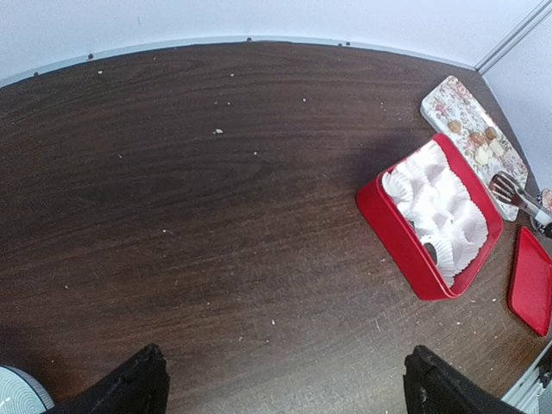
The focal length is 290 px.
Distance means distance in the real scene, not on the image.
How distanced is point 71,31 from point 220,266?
396 mm

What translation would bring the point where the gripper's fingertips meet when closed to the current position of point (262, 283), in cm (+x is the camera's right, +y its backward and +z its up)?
(-2.3, -21.4, -2.0)

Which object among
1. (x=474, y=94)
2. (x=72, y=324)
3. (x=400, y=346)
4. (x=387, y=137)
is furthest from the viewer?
(x=474, y=94)

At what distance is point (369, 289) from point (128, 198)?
0.303 metres

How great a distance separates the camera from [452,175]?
40.4 cm

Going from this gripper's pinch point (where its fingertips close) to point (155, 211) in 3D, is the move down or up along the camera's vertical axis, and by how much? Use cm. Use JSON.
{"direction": "up", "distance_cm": 5.7}

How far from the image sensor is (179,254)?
29.4cm

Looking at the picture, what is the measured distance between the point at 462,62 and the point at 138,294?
0.875 m

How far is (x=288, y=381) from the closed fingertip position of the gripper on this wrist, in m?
0.226

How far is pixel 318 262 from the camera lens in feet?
1.086

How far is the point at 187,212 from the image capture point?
12.18 inches

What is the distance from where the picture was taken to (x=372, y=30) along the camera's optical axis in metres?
0.473

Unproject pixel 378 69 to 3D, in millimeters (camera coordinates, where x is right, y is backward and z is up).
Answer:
(177, -477, 273)

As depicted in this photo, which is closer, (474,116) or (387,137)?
(387,137)

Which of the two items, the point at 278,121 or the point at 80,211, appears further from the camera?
the point at 278,121

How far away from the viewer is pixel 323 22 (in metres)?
0.434

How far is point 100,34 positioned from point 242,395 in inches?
20.03

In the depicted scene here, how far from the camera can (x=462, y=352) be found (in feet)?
1.131

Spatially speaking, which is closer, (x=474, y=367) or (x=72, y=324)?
(x=72, y=324)

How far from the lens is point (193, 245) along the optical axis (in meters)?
0.301

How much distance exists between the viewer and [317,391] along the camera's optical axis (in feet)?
0.931

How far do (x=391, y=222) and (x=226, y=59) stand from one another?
1.079 ft

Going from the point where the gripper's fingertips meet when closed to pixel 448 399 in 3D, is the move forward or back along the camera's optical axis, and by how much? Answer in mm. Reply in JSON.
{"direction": "back", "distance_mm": 32}

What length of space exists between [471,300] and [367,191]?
253 millimetres

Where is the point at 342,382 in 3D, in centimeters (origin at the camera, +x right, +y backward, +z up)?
(6.9, -29.3, -19.3)

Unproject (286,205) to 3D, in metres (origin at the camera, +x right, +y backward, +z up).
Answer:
(0.004, -0.342, 0.012)

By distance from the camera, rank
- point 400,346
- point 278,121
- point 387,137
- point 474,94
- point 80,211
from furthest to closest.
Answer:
point 474,94
point 387,137
point 278,121
point 400,346
point 80,211
